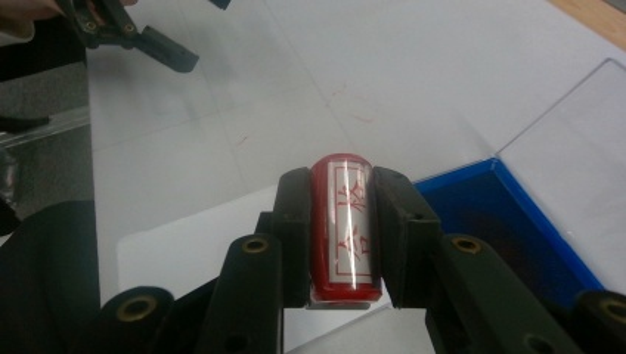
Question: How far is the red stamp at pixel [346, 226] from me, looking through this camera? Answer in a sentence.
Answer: In camera coordinates, the red stamp at pixel [346, 226] has a depth of 8.6 cm.

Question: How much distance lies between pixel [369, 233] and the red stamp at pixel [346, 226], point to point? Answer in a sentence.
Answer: The actual distance between pixel [369, 233] and the red stamp at pixel [346, 226] is close to 0.7 cm.

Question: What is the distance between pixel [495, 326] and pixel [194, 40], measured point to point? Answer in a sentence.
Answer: The vector from pixel [495, 326] to pixel [194, 40] has a length of 36.3 cm.

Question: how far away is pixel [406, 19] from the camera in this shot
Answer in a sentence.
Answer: Pixel [406, 19] lies at roughly 34.9 cm from the camera.

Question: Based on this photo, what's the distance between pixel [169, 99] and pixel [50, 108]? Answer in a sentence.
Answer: distance from pixel [169, 99] to pixel [50, 108] is roughly 124.6 cm

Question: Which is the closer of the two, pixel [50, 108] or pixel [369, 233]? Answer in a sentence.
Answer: Of pixel [50, 108] and pixel [369, 233], the lower depth value goes to pixel [369, 233].

